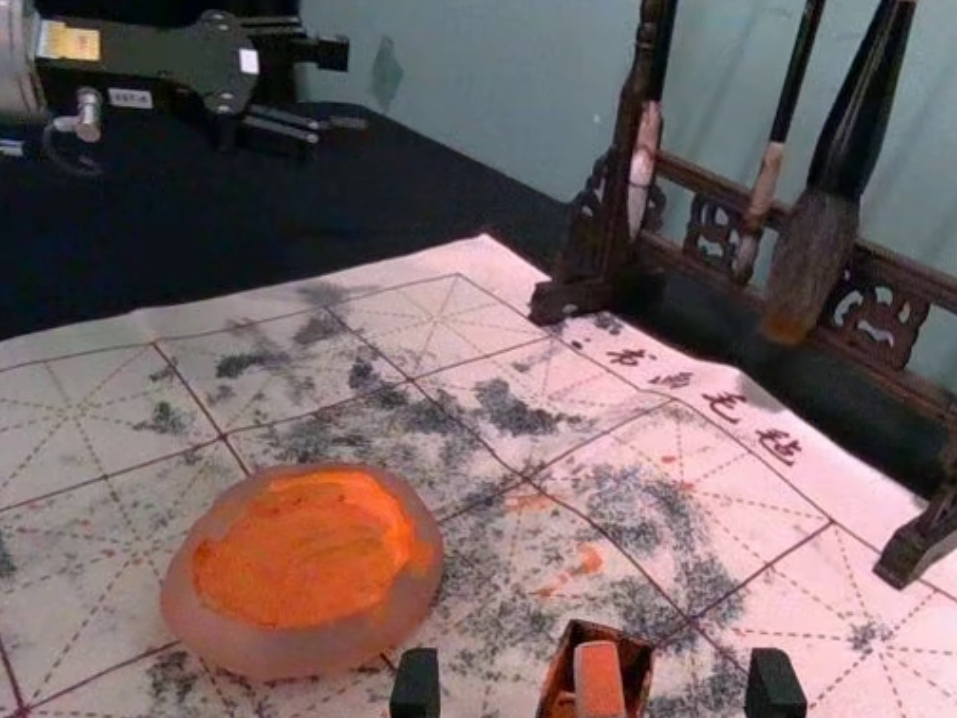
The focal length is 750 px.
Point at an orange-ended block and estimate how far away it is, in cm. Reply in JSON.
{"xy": [595, 658], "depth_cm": 18.5}
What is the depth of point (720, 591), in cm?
29.1
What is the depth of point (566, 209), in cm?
62.5
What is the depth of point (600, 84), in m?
0.574
